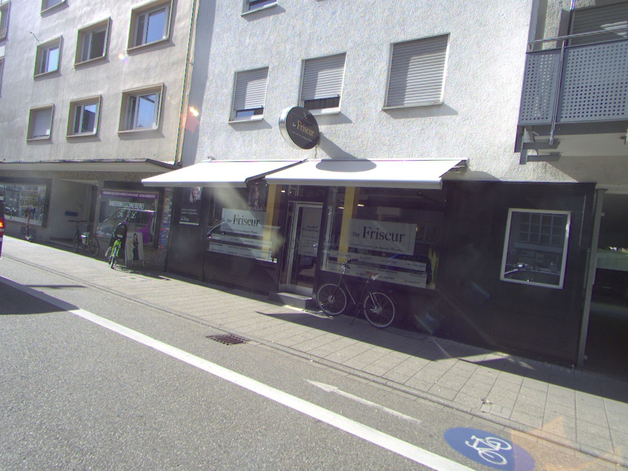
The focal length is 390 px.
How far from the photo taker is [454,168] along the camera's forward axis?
6.48 metres

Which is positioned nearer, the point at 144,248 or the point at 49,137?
the point at 144,248

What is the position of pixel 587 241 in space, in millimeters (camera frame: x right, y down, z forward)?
(4200, 86, 5931)

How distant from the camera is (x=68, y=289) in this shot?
7960 mm

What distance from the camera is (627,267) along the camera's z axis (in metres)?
23.6

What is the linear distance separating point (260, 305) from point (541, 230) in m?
5.52

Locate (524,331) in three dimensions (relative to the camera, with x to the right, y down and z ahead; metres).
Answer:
(3.47, 1.51, 6.31)

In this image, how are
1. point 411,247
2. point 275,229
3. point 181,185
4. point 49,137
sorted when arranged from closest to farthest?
point 411,247 → point 181,185 → point 275,229 → point 49,137

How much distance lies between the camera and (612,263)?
23.9 metres

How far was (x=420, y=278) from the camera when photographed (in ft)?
24.0

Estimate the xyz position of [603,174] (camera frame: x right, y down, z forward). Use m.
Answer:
(4.42, -0.89, 5.93)

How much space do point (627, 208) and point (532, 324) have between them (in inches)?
195

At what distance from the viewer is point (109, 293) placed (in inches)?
319

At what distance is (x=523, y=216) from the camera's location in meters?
6.54

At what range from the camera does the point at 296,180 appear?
7.18 m

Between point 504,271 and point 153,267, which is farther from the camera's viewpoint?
point 153,267

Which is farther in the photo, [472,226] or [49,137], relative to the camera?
[49,137]

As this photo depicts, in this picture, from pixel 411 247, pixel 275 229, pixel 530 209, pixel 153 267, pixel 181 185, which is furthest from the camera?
pixel 153 267

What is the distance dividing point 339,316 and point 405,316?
1.37 m

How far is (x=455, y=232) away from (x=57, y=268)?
10030mm

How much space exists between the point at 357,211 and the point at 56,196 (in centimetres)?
1360

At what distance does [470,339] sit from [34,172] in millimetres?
18555

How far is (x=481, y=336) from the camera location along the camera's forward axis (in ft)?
21.7
